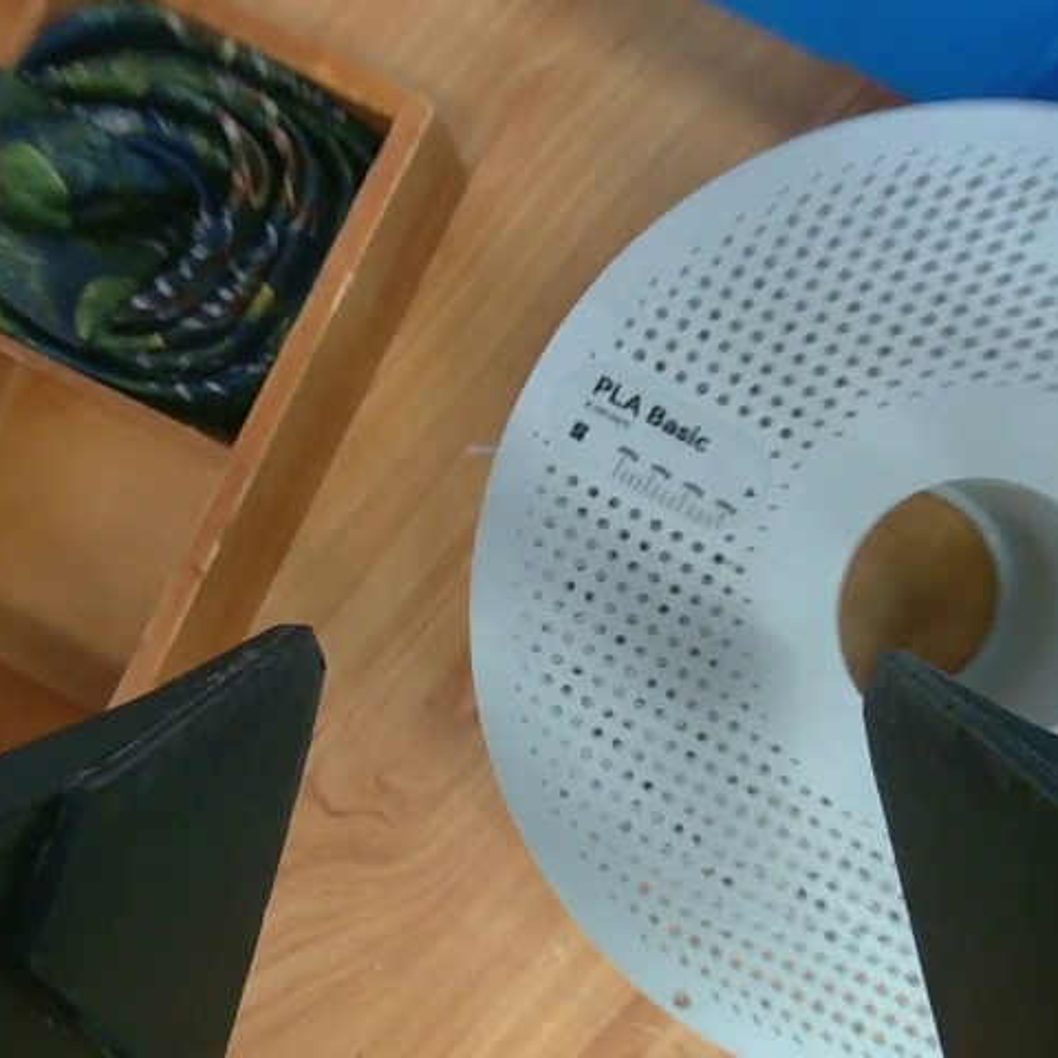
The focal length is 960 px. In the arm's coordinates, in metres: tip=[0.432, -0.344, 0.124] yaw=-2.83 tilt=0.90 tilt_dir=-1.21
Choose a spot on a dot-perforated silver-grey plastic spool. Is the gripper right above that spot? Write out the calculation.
Dot-perforated silver-grey plastic spool: at (988, 303)
Going straight down, the gripper lands at: (602, 637)
Offset right in the picture ~ 0.073 m
Offset up in the picture ~ 0.067 m
Picture right, in the arm's axes = (cos(yaw), sin(yaw)) = (cos(-2.83), sin(-2.83)) = (-0.952, -0.307)
Picture up, in the arm's axes = (-sin(yaw), cos(yaw)) = (0.307, -0.952)
Move = offset right * picture right + offset up * picture up = 0.073 * (-0.952, -0.307) + 0.067 * (0.307, -0.952) = (-0.049, -0.086) m
New position = tip + move = (0.432, -0.344) + (-0.049, -0.086) = (0.383, -0.430) m
Distance to move = sqrt((-0.049)**2 + (-0.086)**2) = 0.099 m
Lined up (within 0.02 m)? 0.099 >= 0.02, so no
